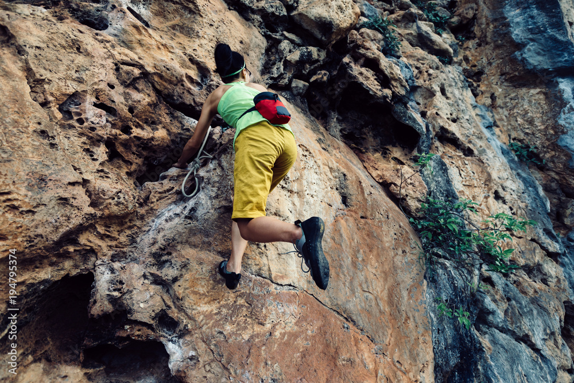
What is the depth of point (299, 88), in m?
4.094
